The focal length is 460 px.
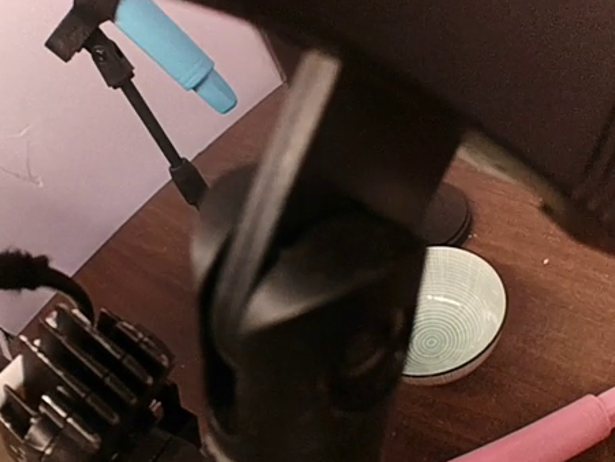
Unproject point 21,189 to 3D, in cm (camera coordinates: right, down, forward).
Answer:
(-44.2, -7.1, 62.2)

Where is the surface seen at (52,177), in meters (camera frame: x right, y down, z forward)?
(-0.402, -0.091, 0.656)

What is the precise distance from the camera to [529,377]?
29.6 centimetres

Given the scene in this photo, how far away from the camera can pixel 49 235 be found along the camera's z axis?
0.67 metres

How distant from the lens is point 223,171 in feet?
2.27

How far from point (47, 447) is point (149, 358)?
26mm

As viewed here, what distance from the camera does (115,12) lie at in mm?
291

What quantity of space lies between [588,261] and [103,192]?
0.70 metres

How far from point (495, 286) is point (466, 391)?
8.0 cm

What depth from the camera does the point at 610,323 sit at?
0.30 meters

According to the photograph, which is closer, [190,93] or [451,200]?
[451,200]

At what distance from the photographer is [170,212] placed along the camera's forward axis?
0.66m

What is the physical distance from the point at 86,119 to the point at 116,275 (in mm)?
269

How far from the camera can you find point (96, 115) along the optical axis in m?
0.69

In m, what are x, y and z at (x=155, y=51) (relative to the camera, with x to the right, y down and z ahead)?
(-0.112, -0.135, 0.316)

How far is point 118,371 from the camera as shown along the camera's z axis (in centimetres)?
7.6

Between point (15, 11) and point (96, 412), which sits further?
point (15, 11)

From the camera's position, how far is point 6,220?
24.18 inches

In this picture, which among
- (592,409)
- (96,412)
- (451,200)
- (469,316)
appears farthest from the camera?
(451,200)

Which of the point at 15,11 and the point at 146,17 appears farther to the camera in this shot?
the point at 15,11

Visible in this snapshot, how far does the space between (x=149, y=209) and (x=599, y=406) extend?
2.118 ft

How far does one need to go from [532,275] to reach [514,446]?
0.525ft

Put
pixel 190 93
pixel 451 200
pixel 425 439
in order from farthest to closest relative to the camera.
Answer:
pixel 190 93
pixel 451 200
pixel 425 439
